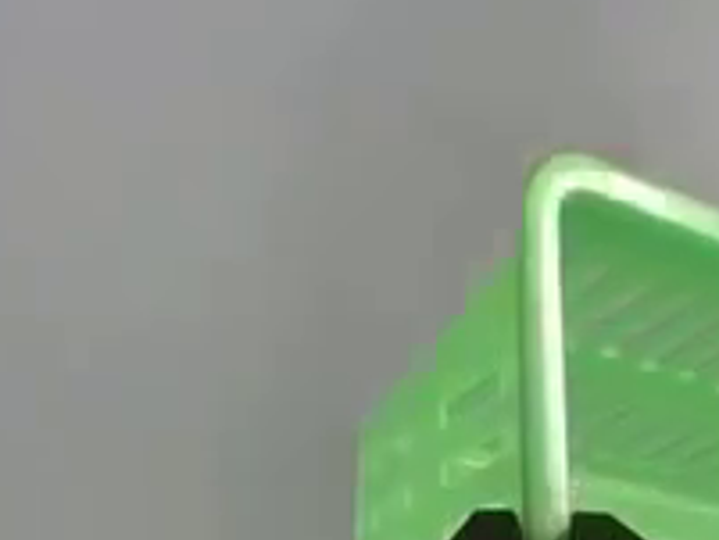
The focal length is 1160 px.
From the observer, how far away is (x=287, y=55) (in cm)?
38.7

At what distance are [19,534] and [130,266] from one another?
0.271 feet

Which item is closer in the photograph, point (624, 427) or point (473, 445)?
point (473, 445)

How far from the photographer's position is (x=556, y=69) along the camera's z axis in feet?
1.35

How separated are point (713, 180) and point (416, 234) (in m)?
0.12

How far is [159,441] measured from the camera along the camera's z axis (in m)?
0.32

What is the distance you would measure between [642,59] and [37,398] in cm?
24.4

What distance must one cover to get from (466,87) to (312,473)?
0.487 ft

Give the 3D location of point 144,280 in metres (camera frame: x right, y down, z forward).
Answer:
(-0.060, 0.004, 0.338)

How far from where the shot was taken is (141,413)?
0.32m

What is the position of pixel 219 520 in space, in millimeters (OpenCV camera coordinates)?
(-37, 67, 311)

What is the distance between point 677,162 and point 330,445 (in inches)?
6.62

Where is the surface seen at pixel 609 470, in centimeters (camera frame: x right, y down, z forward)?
(4.2, 3.3, 18.8)

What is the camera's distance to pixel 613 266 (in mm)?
143

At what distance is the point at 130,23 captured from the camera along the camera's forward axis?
378 millimetres

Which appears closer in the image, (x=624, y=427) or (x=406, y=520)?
(x=406, y=520)

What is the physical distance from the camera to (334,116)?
0.38 m

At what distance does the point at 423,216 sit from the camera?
1.218 ft

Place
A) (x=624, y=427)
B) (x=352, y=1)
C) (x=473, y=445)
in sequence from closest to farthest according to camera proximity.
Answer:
(x=473, y=445) < (x=624, y=427) < (x=352, y=1)

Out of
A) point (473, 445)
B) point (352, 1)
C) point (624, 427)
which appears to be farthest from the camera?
point (352, 1)

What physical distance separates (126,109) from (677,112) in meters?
0.19

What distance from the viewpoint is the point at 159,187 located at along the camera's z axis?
35.3cm
